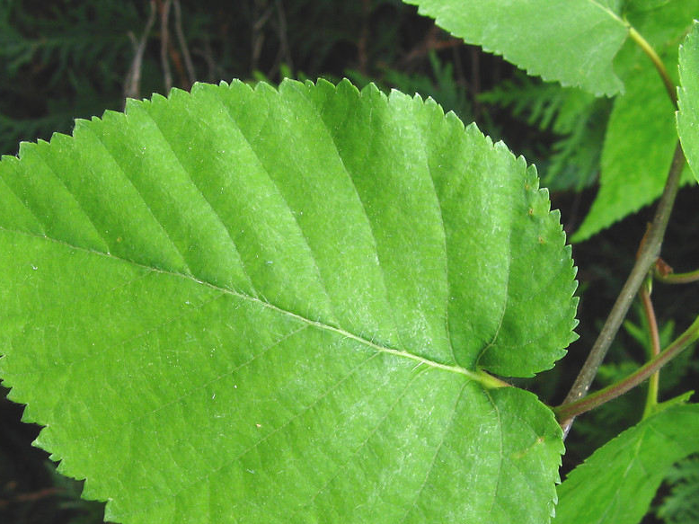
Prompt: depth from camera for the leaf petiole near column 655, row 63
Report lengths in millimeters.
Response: About 174 mm.

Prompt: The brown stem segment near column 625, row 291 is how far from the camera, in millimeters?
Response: About 158 mm.

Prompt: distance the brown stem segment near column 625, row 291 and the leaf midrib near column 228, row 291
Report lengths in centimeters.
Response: About 6.1 cm.

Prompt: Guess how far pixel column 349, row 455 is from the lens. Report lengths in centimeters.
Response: About 14.0 cm.

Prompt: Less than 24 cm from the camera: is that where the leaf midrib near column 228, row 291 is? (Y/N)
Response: Y.

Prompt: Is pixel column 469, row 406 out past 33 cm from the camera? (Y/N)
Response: N.

